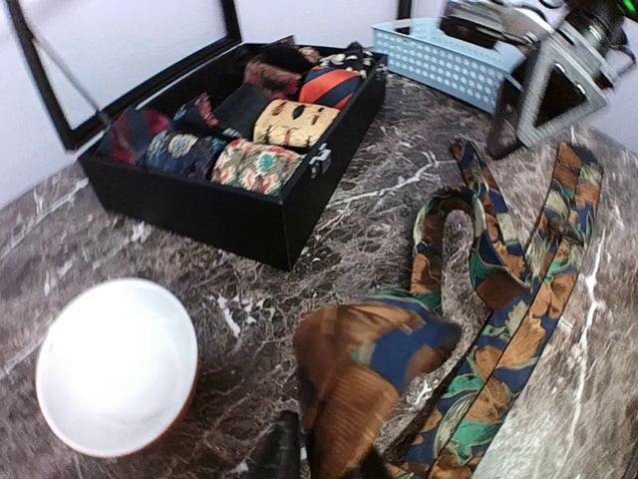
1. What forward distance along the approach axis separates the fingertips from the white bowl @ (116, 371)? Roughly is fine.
3 in
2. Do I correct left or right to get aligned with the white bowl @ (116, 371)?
Left
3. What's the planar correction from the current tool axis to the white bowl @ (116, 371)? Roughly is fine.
6 in to the left; 3 in down
